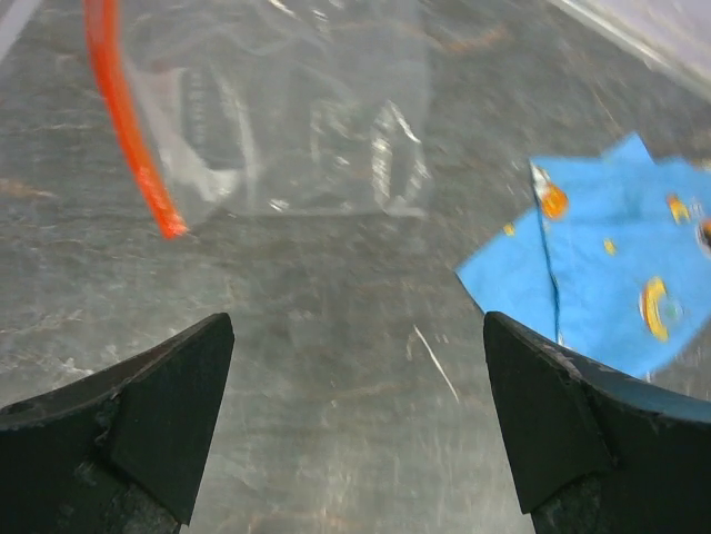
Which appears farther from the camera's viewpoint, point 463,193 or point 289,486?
point 463,193

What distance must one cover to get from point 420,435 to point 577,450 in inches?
10.51

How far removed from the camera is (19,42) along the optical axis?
11.84 inches

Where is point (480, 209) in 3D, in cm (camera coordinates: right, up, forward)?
(10.4, 5.0, 38.2)

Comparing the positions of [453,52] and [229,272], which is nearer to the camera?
[229,272]

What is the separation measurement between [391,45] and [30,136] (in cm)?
28.9

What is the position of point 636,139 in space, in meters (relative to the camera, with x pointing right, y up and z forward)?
(0.283, 0.131, 0.443)

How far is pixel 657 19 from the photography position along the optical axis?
0.465m

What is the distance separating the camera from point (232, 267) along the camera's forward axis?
0.316 metres

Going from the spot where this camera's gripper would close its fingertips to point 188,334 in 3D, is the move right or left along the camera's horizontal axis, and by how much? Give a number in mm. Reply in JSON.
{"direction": "left", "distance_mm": 47}

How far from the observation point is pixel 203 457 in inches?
4.80

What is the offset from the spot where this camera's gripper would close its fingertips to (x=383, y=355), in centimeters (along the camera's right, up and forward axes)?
(1.9, -5.0, 18.8)

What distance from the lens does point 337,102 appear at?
1.179 feet

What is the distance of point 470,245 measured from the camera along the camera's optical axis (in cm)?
37.3

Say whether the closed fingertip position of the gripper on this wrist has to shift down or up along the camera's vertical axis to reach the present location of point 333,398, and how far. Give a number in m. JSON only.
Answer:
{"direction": "down", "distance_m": 0.079}

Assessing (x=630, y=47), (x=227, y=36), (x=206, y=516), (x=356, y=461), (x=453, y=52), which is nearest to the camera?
(x=206, y=516)

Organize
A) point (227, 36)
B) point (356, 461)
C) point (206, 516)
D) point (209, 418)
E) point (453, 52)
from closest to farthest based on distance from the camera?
1. point (209, 418)
2. point (206, 516)
3. point (356, 461)
4. point (227, 36)
5. point (453, 52)

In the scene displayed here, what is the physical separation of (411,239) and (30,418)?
0.309 metres

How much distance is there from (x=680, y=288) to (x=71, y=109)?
53.0cm

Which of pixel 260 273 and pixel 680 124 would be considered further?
pixel 680 124

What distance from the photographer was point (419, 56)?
389 millimetres

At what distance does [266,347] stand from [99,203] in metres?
0.153

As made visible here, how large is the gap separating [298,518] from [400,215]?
0.239m

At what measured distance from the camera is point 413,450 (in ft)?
1.088

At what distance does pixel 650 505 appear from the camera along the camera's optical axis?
6.6 cm

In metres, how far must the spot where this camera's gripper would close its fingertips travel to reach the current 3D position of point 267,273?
0.187

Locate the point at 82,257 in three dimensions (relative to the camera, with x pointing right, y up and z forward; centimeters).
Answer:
(-18.9, 0.6, 29.0)
